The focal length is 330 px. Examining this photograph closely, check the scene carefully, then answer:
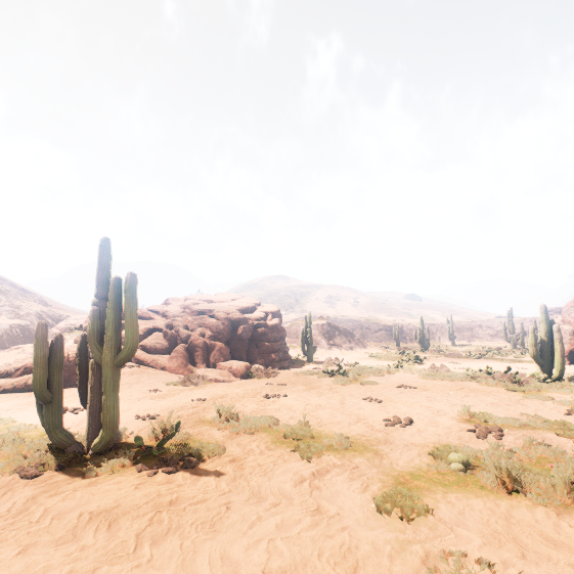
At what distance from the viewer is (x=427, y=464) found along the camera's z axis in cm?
492

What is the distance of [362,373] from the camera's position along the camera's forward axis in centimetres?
1541

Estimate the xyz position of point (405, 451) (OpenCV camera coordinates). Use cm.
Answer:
(203, 287, 564)

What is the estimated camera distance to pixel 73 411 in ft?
26.8

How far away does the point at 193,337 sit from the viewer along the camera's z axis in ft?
54.7

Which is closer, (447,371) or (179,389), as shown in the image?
(179,389)

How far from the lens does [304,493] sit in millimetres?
4082

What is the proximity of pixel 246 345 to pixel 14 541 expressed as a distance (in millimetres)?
14636

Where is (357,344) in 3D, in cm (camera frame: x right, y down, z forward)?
(771, 652, 3628)

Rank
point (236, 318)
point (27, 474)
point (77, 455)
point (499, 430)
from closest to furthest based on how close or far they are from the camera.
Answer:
point (27, 474)
point (77, 455)
point (499, 430)
point (236, 318)

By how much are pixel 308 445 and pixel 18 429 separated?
614 cm

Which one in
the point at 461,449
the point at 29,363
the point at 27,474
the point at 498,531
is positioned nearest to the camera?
the point at 498,531

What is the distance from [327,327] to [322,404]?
2591 centimetres

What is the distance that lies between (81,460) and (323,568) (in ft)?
14.2

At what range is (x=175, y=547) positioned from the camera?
118 inches

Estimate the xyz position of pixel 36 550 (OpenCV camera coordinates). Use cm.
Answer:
(-237, 251, 292)

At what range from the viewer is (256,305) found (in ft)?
73.4

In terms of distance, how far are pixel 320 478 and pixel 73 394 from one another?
9.70 meters

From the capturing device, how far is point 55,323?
4666 centimetres

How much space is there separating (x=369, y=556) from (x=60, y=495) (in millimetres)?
3741

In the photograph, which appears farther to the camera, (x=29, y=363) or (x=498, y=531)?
(x=29, y=363)

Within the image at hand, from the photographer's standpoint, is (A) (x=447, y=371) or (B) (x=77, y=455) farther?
(A) (x=447, y=371)

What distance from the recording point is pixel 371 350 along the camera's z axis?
35604 mm
